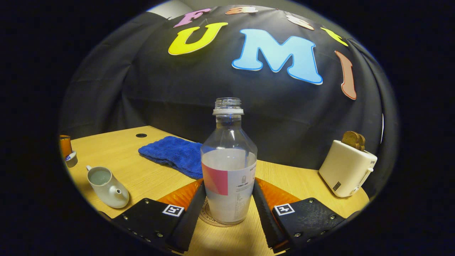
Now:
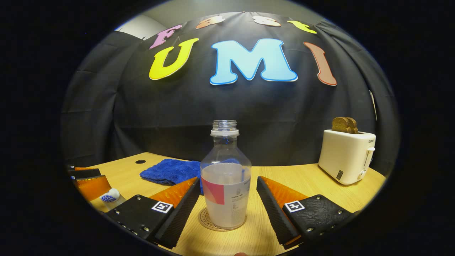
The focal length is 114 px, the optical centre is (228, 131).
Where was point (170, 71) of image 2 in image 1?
[191, 48]
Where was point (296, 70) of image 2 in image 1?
[323, 74]
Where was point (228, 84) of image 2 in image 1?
[250, 71]
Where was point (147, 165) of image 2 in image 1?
[148, 140]
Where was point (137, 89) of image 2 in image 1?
[152, 62]
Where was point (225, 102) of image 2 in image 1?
[244, 89]
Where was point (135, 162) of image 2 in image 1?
[136, 135]
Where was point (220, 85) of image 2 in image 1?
[242, 70]
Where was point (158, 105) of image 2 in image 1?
[172, 80]
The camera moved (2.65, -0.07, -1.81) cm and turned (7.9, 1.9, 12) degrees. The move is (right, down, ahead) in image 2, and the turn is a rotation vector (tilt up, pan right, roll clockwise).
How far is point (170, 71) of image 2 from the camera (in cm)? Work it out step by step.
Same point in image 1: (191, 48)
Lens distortion: too large to triangulate
Estimated depth: about 45.5 cm
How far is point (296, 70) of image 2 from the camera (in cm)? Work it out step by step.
Same point in image 1: (323, 74)
Lens distortion: too large to triangulate
Estimated depth: about 33.5 cm
